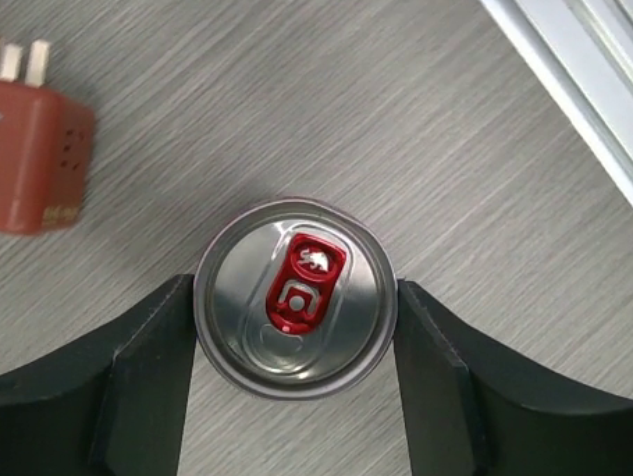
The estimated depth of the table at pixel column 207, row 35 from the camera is 10.1 inches.
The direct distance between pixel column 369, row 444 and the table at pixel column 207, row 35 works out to 8.6 inches.
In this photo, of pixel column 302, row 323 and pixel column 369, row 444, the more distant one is pixel column 369, row 444.
